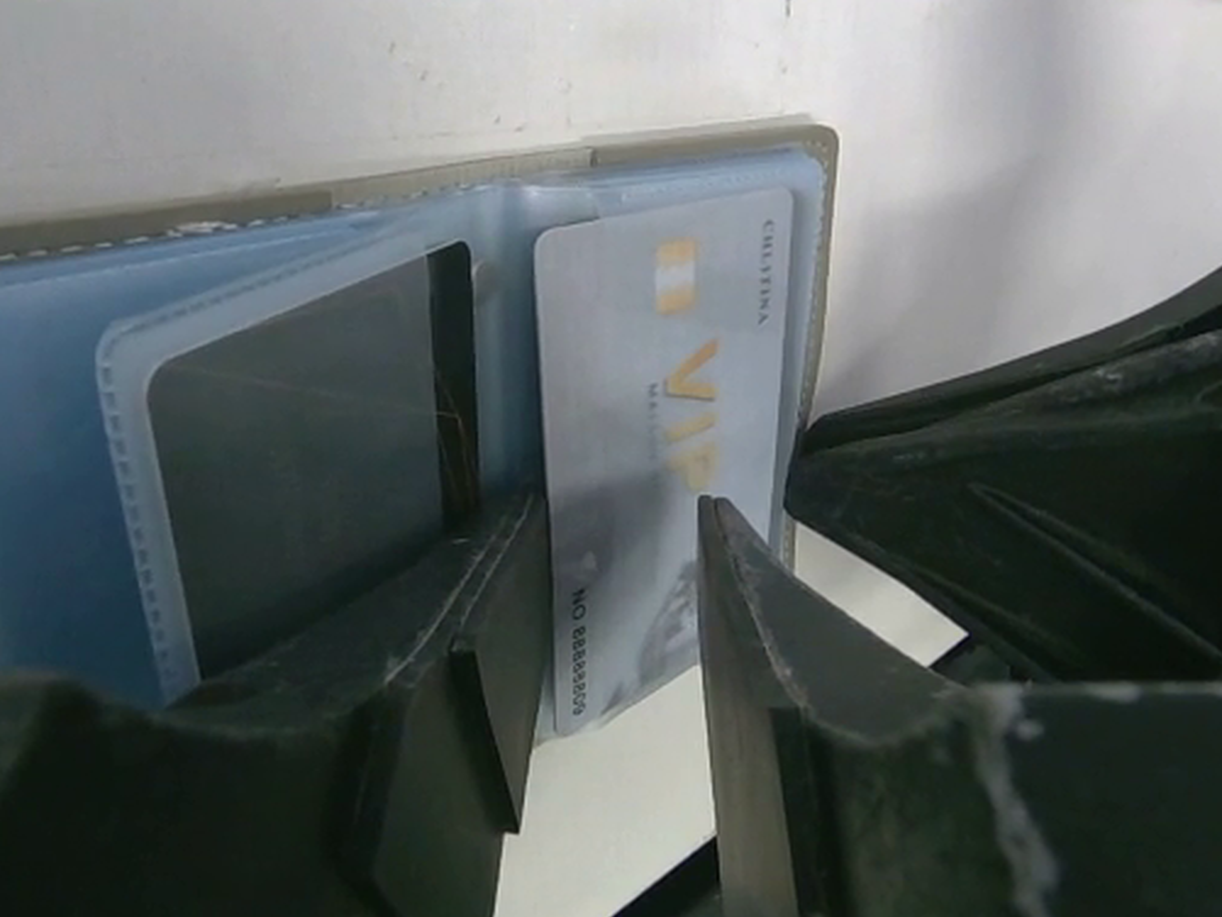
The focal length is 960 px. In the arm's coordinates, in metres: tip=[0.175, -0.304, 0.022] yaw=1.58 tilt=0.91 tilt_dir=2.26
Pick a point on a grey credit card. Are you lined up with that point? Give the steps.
Grey credit card: pixel (659, 301)
Where the gripper would land, going straight down: (607, 495)
Offset right in the picture ≈ 0.010 m
Offset up in the picture ≈ 0.030 m
Picture right, in the arm's axes = (cos(yaw), sin(yaw)) = (cos(1.58), sin(1.58)) = (-0.009, 1.000)
Picture up, in the arm's axes = (-sin(yaw), cos(yaw)) = (-1.000, -0.009)
Move = offset right × picture right + offset up × picture up = 0.010 × (-0.009, 1.000) + 0.030 × (-1.000, -0.009) = (-0.030, 0.010) m
New position = tip + move = (0.175, -0.304) + (-0.030, 0.010) = (0.145, -0.294) m
Distance to move = √((-0.030)² + 0.010²) = 0.032 m
Lined up (within 0.02 m)? 0.032 ≥ 0.02, so no
